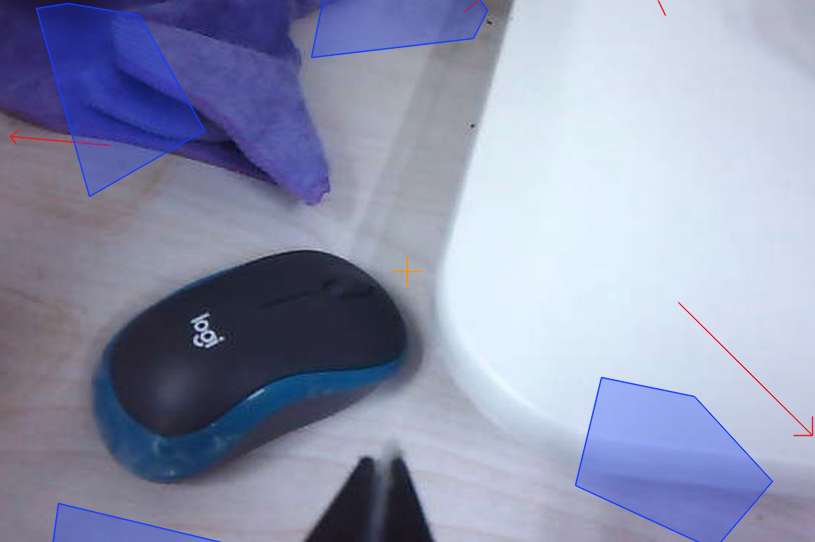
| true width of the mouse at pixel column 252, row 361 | 5 cm |
